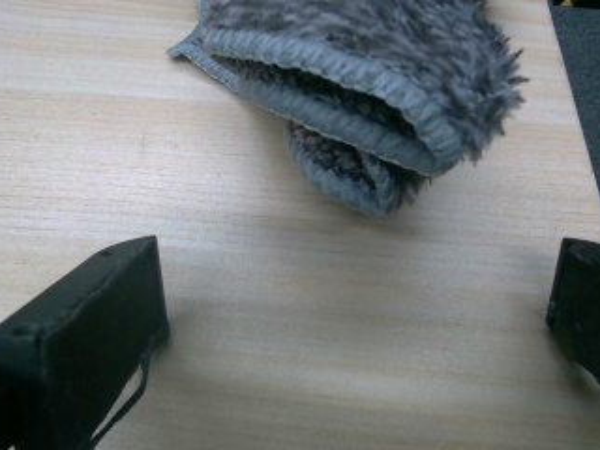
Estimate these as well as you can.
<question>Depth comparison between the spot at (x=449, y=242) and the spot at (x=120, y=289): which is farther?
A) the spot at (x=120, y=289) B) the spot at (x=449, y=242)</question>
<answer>B) the spot at (x=449, y=242)</answer>
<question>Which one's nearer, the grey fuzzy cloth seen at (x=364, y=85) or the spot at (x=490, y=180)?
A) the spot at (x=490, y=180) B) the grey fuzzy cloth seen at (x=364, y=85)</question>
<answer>B) the grey fuzzy cloth seen at (x=364, y=85)</answer>
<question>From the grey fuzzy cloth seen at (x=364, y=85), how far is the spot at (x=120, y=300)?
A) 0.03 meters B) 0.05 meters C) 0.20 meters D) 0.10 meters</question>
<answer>B) 0.05 meters</answer>
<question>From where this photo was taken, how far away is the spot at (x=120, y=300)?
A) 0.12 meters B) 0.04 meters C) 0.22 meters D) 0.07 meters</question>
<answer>D) 0.07 meters</answer>
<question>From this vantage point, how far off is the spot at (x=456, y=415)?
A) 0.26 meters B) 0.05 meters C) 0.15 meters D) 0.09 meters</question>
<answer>D) 0.09 meters</answer>
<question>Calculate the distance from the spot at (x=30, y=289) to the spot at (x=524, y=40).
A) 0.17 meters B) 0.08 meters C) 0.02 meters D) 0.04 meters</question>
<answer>A) 0.17 meters</answer>
